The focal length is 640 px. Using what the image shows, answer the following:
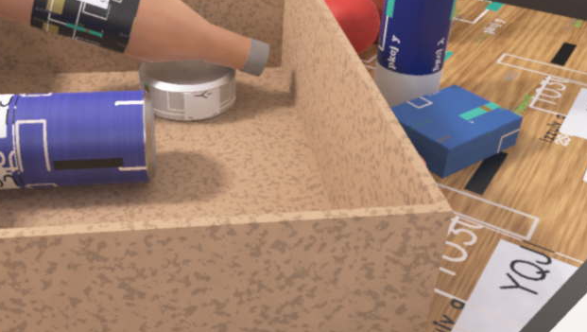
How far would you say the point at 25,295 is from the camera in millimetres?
252

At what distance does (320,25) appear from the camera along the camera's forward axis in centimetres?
46.4

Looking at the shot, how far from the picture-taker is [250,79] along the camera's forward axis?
0.624 m

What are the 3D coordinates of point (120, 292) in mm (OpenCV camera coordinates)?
(-71, 52, 260)

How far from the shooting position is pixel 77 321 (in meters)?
0.264

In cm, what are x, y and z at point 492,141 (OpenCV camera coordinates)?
(15.9, -2.0, 52.2)

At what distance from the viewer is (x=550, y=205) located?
0.481 metres

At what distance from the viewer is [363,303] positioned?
286 mm

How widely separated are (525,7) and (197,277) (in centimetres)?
81.2

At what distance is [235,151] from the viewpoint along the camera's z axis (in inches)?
20.20

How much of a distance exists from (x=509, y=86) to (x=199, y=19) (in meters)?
0.316

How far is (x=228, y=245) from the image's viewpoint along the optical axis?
25.5cm

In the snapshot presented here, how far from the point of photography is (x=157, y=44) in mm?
512

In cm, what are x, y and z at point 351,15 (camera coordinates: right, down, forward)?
(5.8, -15.1, 64.7)
